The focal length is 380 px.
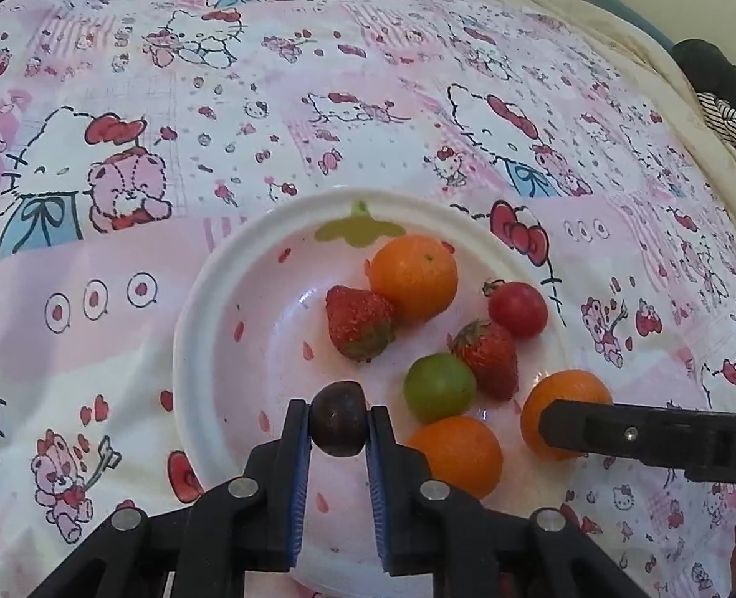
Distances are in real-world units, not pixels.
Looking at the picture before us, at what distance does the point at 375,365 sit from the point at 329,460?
51 millimetres

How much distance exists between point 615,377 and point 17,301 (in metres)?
0.344

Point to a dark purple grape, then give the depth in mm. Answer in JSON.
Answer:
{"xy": [339, 425], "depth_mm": 107}

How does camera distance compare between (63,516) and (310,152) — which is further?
(310,152)

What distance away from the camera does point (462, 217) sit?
0.215 meters

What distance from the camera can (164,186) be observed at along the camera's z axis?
0.170 metres

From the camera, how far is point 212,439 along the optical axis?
0.124m

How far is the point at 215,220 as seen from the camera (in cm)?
17.2

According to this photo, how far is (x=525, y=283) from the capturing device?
194 mm

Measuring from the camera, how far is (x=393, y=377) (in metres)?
0.183

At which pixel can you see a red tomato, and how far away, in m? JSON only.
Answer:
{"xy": [518, 308], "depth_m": 0.188}

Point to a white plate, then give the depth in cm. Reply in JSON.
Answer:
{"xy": [208, 317], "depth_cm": 14.7}

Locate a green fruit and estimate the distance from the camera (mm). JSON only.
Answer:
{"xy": [438, 387], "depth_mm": 161}

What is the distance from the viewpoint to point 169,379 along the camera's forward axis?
0.138 meters

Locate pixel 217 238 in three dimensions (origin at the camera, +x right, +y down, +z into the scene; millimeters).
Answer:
(-70, -29, 169)

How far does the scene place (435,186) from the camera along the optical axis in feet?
0.762

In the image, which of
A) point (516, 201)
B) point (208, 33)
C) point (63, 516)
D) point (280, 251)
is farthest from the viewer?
point (208, 33)

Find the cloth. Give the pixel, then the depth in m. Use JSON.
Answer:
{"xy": [84, 230], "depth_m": 0.143}

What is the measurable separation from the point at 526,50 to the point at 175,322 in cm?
60.5

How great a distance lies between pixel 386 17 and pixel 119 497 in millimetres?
496

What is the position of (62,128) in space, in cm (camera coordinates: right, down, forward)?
(-19.5, -11.6, 17.3)

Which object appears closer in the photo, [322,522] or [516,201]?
[322,522]
